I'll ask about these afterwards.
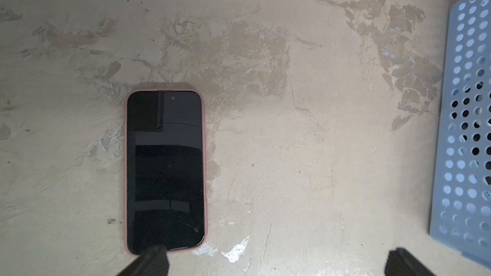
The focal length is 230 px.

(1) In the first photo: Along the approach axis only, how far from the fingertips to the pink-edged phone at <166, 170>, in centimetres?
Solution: ~12.1 cm
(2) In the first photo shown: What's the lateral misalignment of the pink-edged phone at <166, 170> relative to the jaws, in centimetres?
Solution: left: 10.9 cm
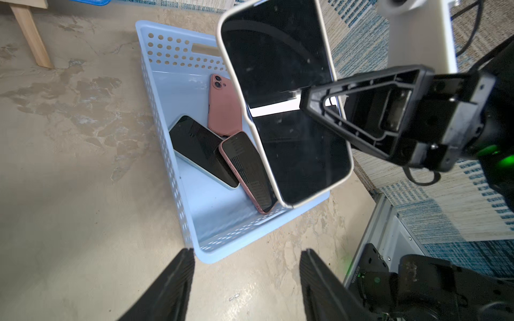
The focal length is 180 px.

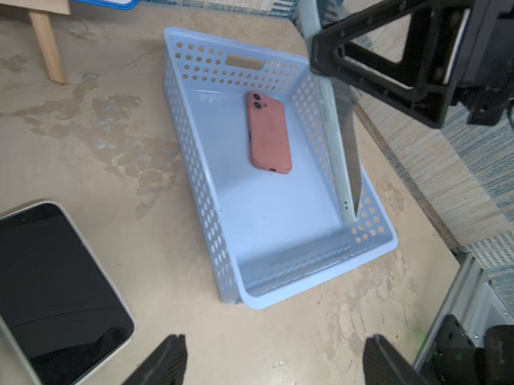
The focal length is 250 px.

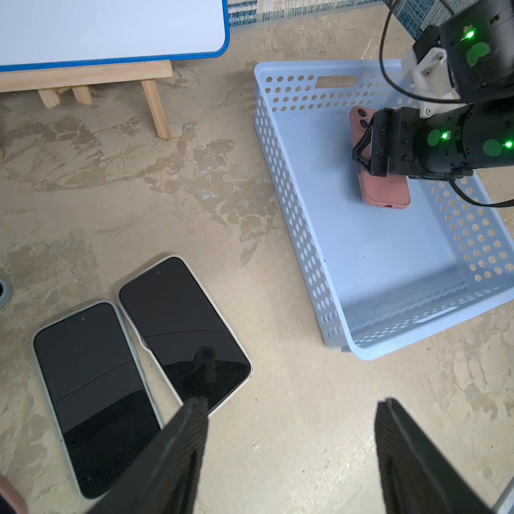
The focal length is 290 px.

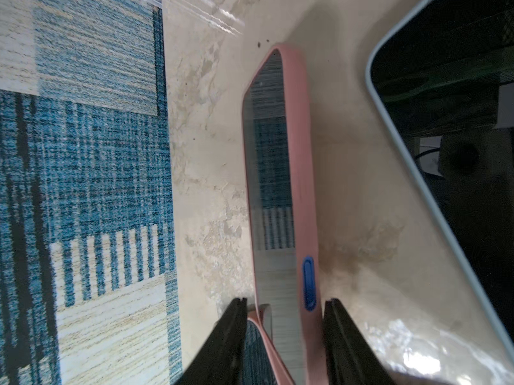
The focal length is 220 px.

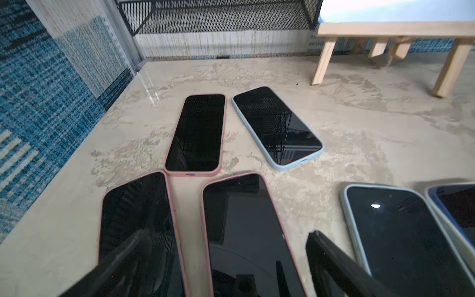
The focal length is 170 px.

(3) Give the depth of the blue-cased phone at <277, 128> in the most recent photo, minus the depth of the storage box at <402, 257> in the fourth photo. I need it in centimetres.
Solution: -16.2 cm
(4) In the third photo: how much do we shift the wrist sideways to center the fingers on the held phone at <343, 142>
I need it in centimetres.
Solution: right: 4.1 cm
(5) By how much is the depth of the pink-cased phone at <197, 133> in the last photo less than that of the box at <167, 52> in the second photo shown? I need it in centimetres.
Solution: 6.9 cm
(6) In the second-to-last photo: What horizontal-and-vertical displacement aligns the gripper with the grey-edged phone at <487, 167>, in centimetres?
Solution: right: 6.7 cm, then up: 6.1 cm
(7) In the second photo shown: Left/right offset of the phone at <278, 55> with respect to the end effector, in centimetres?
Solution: right: 1.9 cm
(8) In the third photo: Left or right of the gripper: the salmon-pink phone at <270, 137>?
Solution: left
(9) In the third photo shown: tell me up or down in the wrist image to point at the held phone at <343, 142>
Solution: up
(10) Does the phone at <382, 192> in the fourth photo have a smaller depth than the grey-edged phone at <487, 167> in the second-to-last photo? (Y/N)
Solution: N
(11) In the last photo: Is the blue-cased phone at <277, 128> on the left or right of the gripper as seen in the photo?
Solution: right
